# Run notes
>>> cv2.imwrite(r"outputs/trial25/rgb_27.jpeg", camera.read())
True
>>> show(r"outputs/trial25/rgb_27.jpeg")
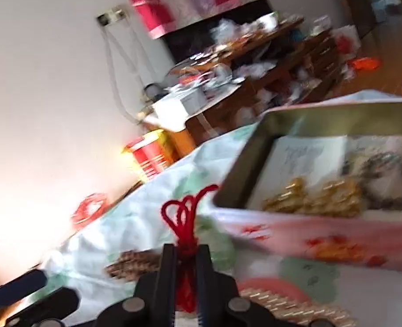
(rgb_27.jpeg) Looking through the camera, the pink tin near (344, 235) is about 0.15 metres away.
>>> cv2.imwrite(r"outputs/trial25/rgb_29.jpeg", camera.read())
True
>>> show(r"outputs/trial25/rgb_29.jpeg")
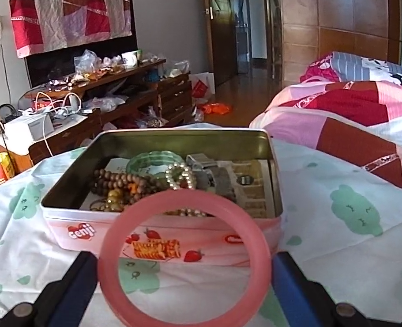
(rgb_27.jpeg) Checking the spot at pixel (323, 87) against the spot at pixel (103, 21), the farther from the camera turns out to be the spot at pixel (323, 87).
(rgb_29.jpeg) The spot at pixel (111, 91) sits 1.60 metres from the camera.
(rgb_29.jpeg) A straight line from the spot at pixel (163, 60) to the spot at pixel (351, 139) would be 1.48 metres long.
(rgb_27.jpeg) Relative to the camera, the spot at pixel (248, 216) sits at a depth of 0.18 metres.
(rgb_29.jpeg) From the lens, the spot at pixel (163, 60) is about 1.69 metres away.
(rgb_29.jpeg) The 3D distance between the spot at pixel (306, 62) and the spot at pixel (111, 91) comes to 2.13 metres.
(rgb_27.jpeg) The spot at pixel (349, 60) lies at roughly 1.93 metres from the camera.
